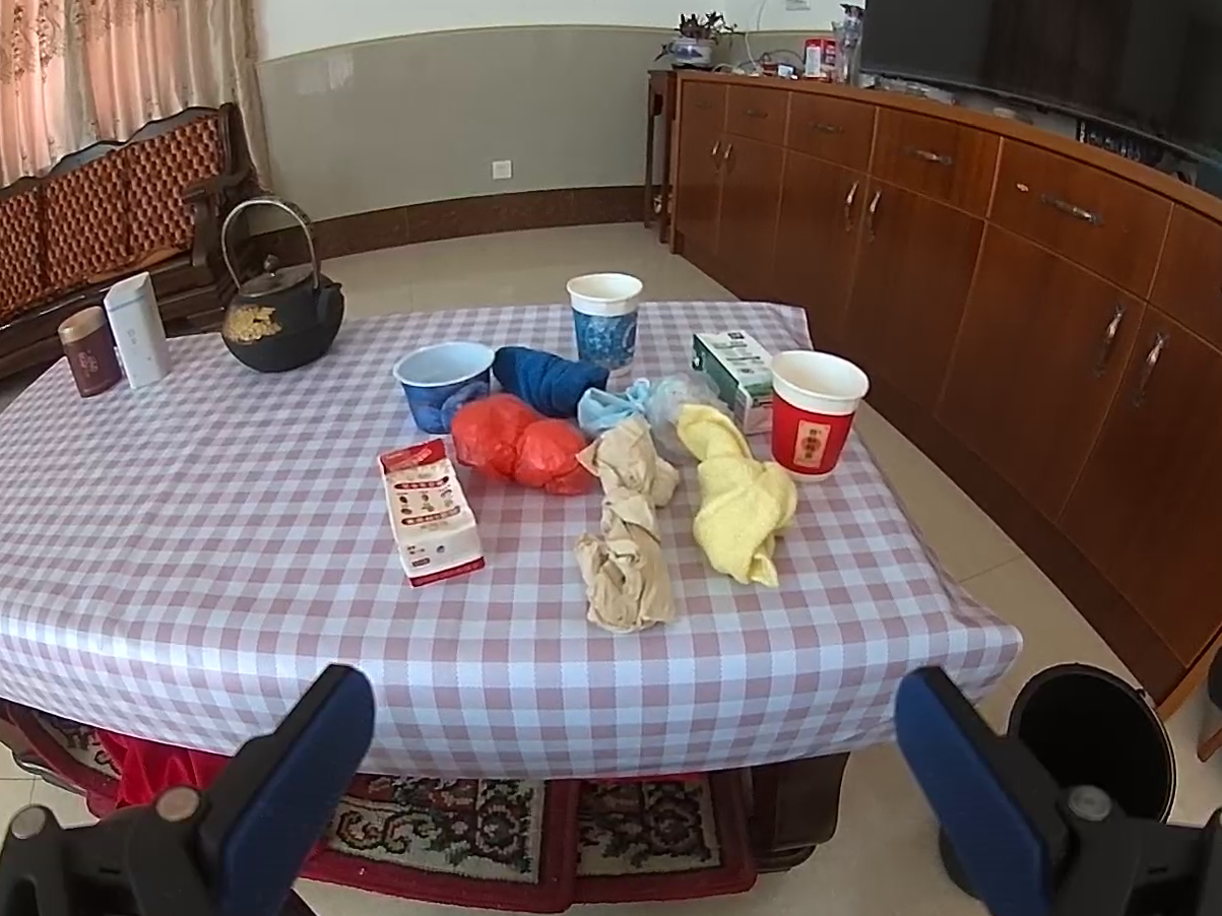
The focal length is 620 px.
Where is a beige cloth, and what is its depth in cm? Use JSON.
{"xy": [621, 563], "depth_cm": 34.2}
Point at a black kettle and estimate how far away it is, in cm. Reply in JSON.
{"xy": [281, 320], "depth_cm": 55.3}
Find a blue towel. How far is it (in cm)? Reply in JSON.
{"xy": [547, 380], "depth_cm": 49.5}
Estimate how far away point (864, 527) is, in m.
0.409
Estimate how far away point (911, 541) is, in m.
0.399
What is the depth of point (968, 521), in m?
1.114
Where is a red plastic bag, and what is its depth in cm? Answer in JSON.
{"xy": [502, 435], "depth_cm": 41.6}
